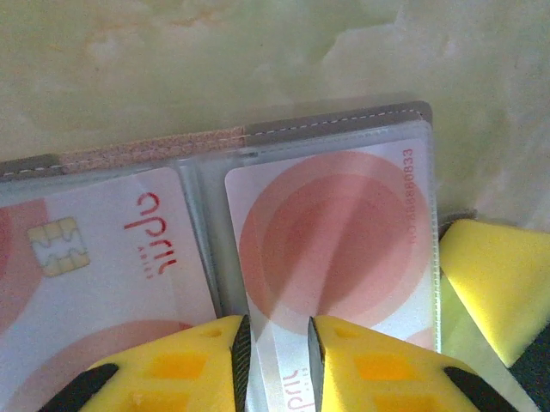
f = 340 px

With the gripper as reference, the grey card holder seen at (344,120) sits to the right.
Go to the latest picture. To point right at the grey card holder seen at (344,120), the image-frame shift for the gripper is up.
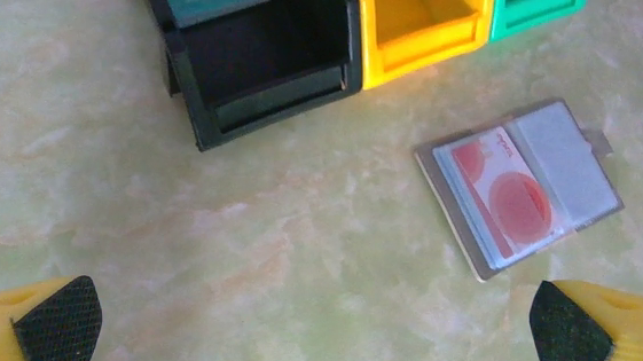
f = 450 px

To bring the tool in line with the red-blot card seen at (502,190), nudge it right.
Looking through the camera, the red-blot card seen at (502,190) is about 33 cm away.
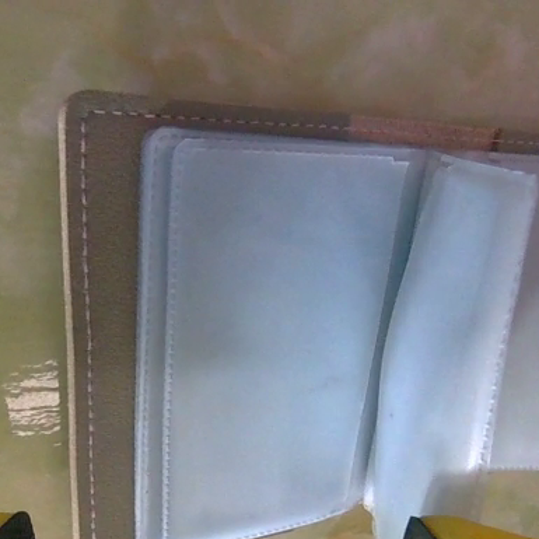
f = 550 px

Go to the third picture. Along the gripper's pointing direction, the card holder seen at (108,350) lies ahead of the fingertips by 2 cm.
